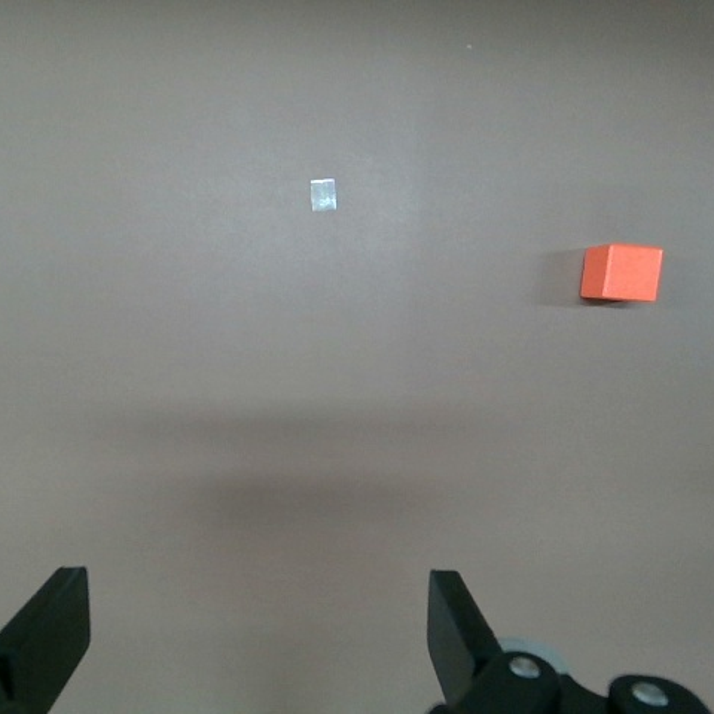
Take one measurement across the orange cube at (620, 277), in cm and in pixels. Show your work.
True span ≈ 5.0 cm
Opposite edges: (619, 299), (623, 244)
Span in pixels = √((623 - 619)² + (299 - 244)²) = 55 px
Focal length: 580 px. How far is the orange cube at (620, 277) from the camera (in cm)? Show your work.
Depth = focal length · true span / span in pixels = 580 · 5.0 / 55 = 52.7 cm
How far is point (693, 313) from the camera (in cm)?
57.2
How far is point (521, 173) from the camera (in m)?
0.56
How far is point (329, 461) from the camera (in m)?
0.60
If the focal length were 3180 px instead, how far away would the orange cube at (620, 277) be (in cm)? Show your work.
Depth = focal length · true span / span in pixels = 3180 · 5.0 / 55 = 289.1 cm
